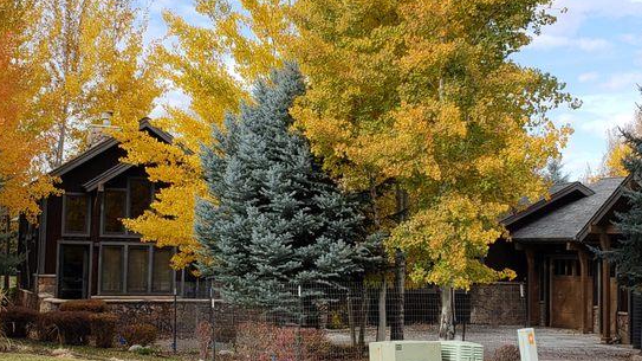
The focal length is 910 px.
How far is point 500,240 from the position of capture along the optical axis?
31324 mm

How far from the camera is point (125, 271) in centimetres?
2922

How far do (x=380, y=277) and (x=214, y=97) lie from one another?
5881mm

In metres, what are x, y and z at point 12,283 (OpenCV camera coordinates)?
(-18.41, 6.14, 54.14)

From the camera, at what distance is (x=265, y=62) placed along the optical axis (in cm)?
2131

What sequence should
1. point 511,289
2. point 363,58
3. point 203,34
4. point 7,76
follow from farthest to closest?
point 511,289 > point 7,76 > point 203,34 > point 363,58

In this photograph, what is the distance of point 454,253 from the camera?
1679 centimetres

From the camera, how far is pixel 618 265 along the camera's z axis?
22.0 meters

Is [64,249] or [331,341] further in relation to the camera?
[64,249]

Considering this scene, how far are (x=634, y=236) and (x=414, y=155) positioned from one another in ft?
22.8

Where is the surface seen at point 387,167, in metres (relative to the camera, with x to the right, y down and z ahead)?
(1.25, -0.25, 17.19)

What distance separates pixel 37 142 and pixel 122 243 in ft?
15.1

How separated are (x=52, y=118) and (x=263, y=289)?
12.6 metres

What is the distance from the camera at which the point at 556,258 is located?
30205 millimetres

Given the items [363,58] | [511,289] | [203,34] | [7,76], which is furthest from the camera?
[511,289]

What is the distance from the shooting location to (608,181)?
3183 centimetres

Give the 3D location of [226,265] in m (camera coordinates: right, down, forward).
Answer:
(-2.00, 1.80, 19.20)

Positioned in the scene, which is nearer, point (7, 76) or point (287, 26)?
point (287, 26)

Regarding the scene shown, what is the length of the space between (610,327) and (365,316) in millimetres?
9520

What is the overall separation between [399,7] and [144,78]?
72.8 ft

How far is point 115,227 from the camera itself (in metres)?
29.7

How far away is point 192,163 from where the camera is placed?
21905 millimetres

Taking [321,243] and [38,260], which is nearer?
[321,243]
